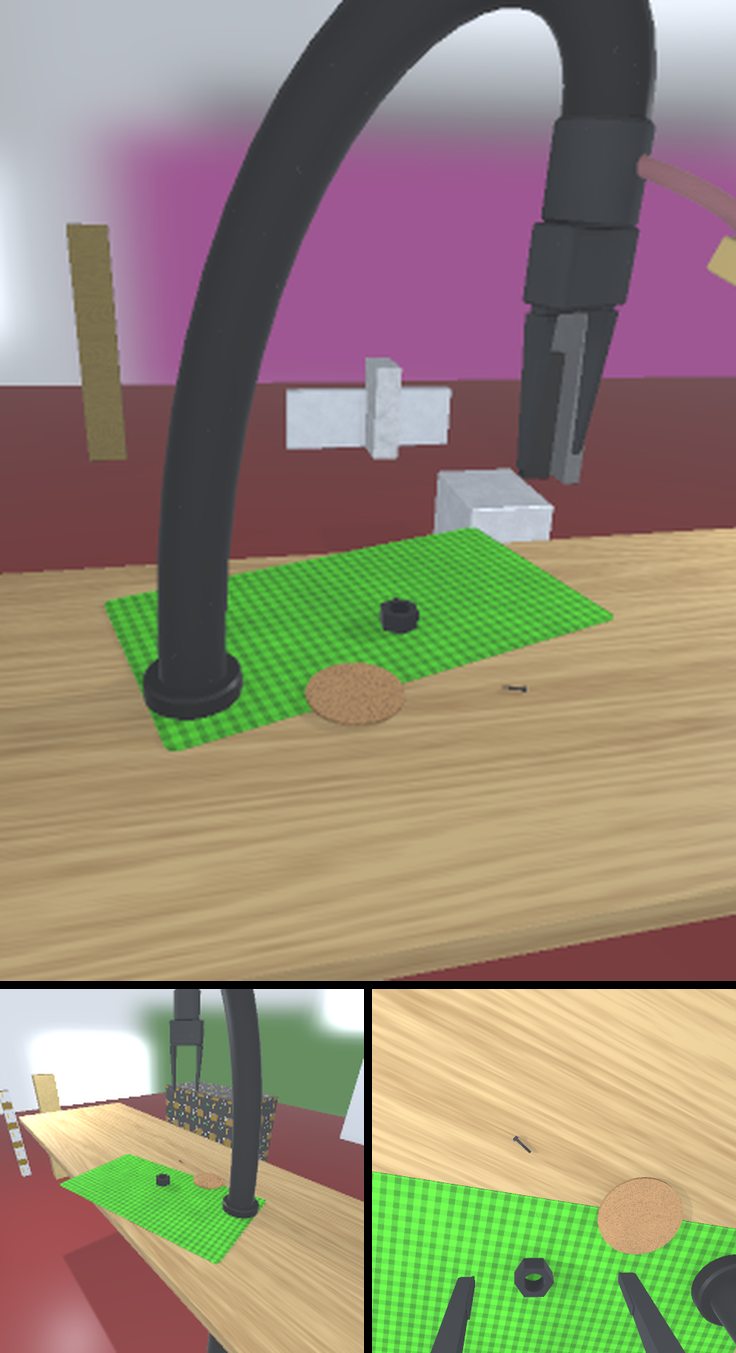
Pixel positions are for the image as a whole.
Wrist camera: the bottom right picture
**Question:** Would the hand remain short of the bolt at pixel (521,1144) following a 11 centimetres forward move along its axis? Yes or no?
**Answer:** Yes.

**Question:** How far is the nut at pixel (536,1284) from my fingertips (centimeters)? Roughly is fine. Spell it out.
**Answer:** Twenty-nine centimetres.

**Question:** Is the coaster at pixel (640,1216) leftwards compared to the claw? Yes or no?
**Answer:** No.

**Question:** If we only count the gripper's forward direction, how far is the coaster at pixel (640,1216) from the fingertips (centimeters)? Roughly is fine. Spell it out.
**Answer:** Twenty-four centimetres.

**Question:** What left-right shift would put the TCP in line with the bolt at pixel (521,1144) (centimeters)? Roughly is fine. Spell it out.
**Answer:** One centimetre to the left.

